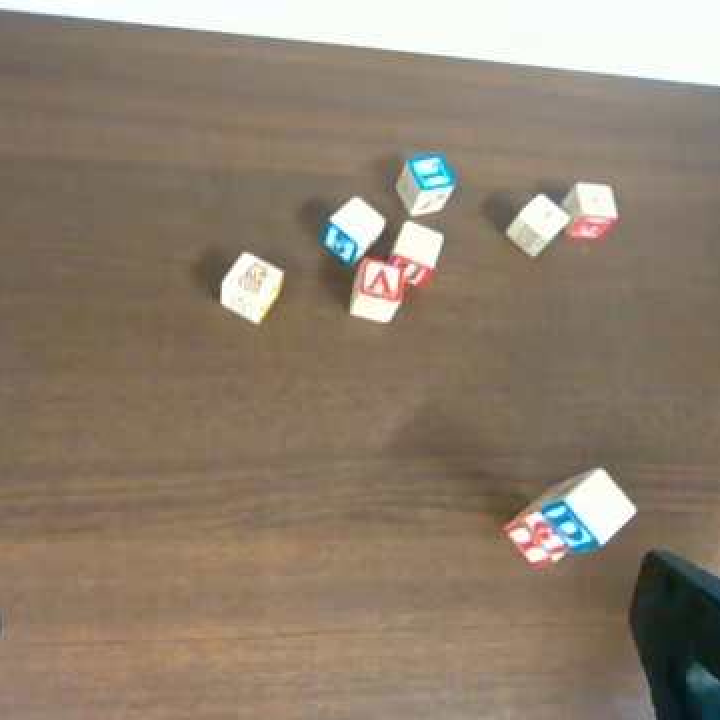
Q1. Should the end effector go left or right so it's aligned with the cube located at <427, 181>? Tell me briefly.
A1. Right, that's it.

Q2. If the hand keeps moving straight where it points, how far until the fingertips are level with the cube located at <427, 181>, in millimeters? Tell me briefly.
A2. Approximately 430 mm.

